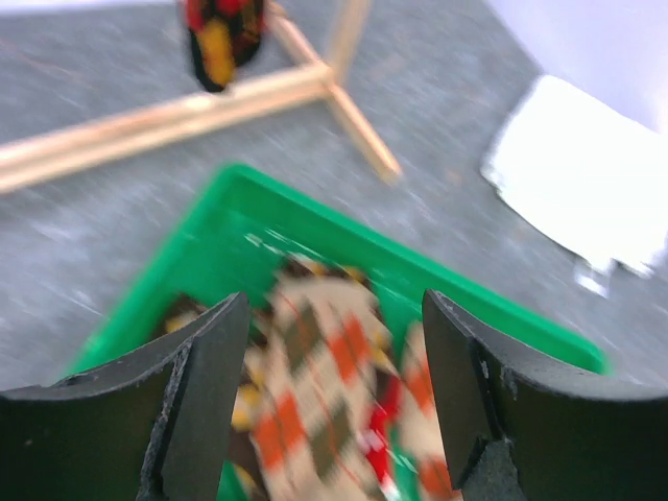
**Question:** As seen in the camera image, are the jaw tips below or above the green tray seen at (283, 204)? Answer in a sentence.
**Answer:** The jaw tips appear below the green tray seen at (283, 204) in the camera image.

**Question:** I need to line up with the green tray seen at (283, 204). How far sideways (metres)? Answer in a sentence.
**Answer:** To line the gripper up with the green tray seen at (283, 204), it needs to move 0.046 m left.

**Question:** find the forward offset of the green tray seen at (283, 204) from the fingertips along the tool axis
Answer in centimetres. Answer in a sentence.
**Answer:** In the pointing direction, the distance still to close between the jaws and the green tray seen at (283, 204) is 17.1 cm.

